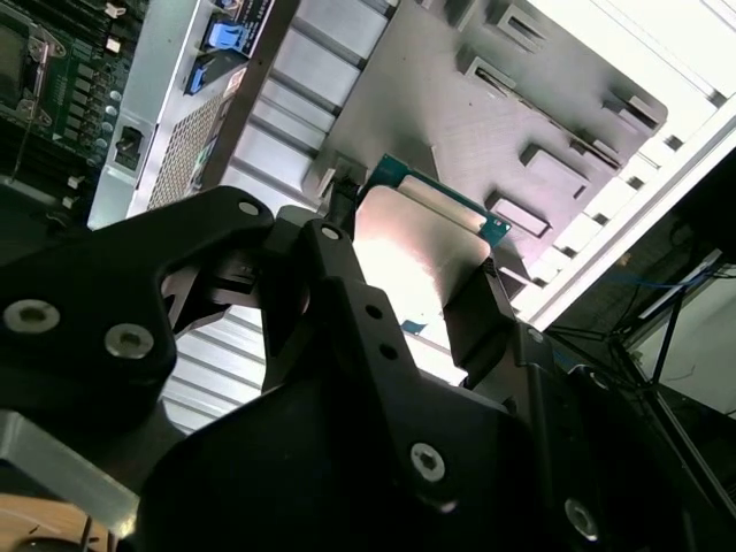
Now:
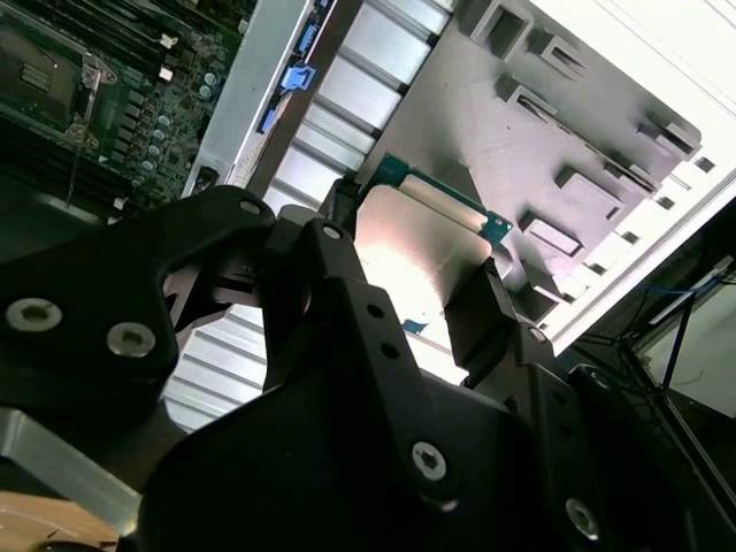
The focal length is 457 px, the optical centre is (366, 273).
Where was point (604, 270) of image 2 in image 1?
[575, 253]
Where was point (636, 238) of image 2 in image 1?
[606, 220]
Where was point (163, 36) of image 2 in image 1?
[108, 5]
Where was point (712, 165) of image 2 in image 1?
[681, 142]
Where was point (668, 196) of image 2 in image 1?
[638, 175]
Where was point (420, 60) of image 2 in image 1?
[377, 33]
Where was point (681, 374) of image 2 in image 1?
[671, 369]
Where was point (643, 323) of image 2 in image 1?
[633, 318]
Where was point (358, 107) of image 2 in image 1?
[316, 83]
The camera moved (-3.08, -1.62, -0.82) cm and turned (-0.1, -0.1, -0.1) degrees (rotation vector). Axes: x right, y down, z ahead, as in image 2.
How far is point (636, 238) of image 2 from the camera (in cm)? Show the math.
Same point in image 1: (606, 220)
Lens distortion: small
With the camera's turn undone = (606, 220) rotated by (0.1, 0.1, 0.1) degrees = (607, 220)
Parallax in x = 607 - 636 = -29 px
Pixels from centre = 607 - 366 = 241 px
Depth = (focal length · move right - pixels from centre · move ahead) / parallax = (457 · (-3.08) - 241 · (-0.82)) / (-29) = (-1407.56 - (-197.62)) / (-29) = -1209.94 / (-29) = 41.7 cm
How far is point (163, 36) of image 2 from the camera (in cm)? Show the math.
Same point in image 1: (108, 5)
Lens distortion: small
With the camera's turn undone = (108, 5) rotated by (0.1, 0.1, 0.1) degrees = (109, 4)
Parallax in x = 109 - 163 = -54 px
Pixels from centre = 109 - 366 = -257 px
Depth = (focal length · move right - pixels from centre · move ahead) / parallax = (457 · (-3.08) - (-257) · (-0.82)) / (-54) = (-1407.56 - 210.74) / (-54) = -1618.3 / (-54) = 30.0 cm
